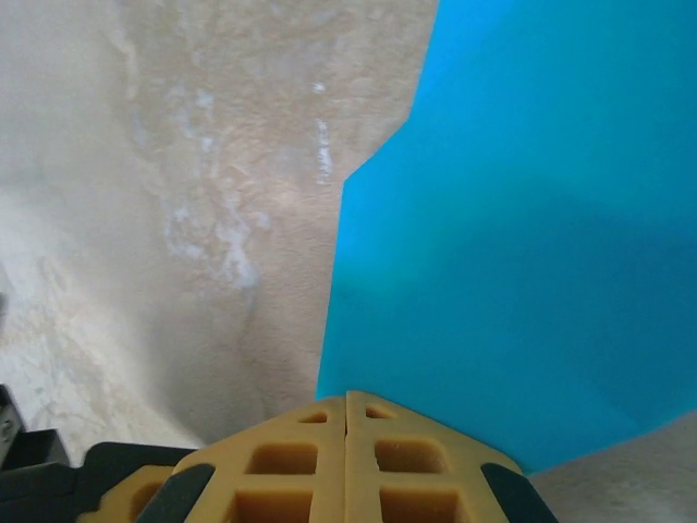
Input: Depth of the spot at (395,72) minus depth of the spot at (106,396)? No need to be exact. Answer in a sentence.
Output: That's about -14 cm.
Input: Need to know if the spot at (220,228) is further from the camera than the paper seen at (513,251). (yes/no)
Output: yes
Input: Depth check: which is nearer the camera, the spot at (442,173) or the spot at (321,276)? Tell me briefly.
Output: Looks like the spot at (442,173).
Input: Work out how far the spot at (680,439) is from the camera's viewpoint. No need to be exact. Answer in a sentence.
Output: The depth is 6 cm.
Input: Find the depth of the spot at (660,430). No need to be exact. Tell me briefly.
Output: Approximately 6 cm.
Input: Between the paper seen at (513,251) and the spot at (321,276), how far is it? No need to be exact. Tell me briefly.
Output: Looks like 5 cm.
